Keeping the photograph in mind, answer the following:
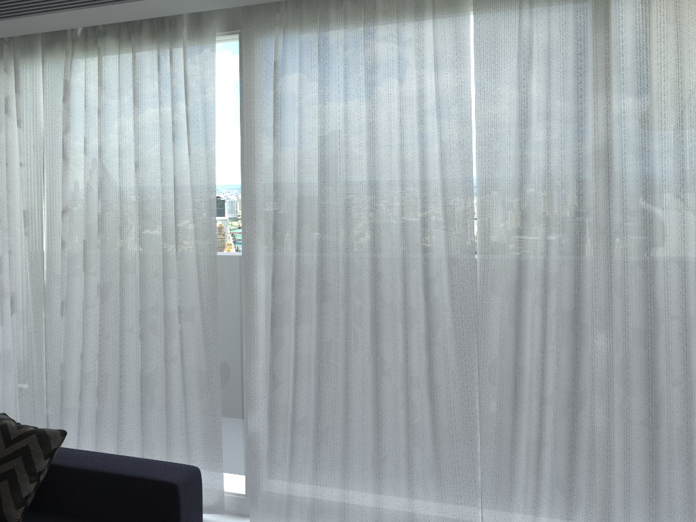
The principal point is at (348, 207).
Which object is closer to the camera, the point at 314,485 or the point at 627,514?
the point at 627,514

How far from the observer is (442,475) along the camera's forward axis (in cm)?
262

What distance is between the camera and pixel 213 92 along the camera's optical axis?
306 cm

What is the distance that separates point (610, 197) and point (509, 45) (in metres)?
0.76

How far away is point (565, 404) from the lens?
2.48m

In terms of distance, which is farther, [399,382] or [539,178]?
[399,382]

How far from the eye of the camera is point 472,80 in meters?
2.82

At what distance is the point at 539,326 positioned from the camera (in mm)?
2519

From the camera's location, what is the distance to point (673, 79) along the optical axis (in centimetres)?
236

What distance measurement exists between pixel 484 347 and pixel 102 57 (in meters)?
2.45

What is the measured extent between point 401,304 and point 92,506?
1546 mm

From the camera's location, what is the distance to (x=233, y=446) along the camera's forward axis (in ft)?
10.3

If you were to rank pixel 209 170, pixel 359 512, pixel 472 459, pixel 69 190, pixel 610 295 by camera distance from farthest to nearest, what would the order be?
pixel 69 190, pixel 209 170, pixel 359 512, pixel 472 459, pixel 610 295

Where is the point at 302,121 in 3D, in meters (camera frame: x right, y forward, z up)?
(-0.22, 2.84, 0.41)

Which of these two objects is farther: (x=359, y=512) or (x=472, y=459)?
(x=359, y=512)

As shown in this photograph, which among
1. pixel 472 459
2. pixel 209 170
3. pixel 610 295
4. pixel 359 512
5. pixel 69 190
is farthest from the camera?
pixel 69 190

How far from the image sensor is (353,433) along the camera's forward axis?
2.77 meters

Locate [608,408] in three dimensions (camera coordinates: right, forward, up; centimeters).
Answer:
(105, 242, -81)

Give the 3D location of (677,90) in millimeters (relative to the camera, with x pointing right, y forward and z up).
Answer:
(1285, 2343, 458)

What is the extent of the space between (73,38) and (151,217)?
109cm

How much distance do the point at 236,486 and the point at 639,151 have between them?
2527 millimetres

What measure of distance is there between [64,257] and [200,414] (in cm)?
114

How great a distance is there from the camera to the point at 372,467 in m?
2.74
